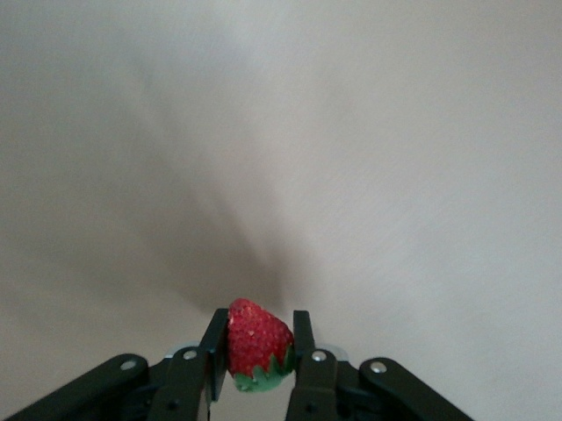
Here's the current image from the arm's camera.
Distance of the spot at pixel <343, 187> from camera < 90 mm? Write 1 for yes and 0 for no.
0
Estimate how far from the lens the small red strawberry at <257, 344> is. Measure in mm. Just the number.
131
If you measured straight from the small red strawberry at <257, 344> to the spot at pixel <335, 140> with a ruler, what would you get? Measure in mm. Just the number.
98
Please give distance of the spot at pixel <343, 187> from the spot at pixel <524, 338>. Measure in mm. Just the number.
131
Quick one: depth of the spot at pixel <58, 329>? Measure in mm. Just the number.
176
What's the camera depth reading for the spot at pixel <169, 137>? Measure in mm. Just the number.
162
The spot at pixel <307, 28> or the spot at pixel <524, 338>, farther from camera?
spot at pixel <524, 338>
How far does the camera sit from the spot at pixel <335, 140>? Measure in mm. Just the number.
164
